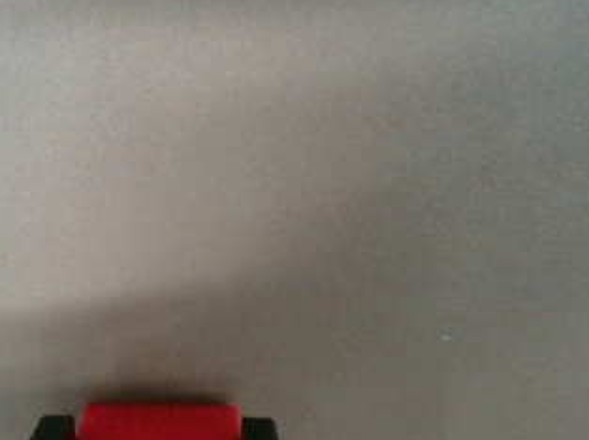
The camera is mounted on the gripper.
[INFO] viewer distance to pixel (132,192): 14.3 centimeters
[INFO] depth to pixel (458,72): 14.4 centimeters
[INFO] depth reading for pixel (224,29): 13.3 centimeters
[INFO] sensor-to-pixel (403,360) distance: 16.8 centimeters
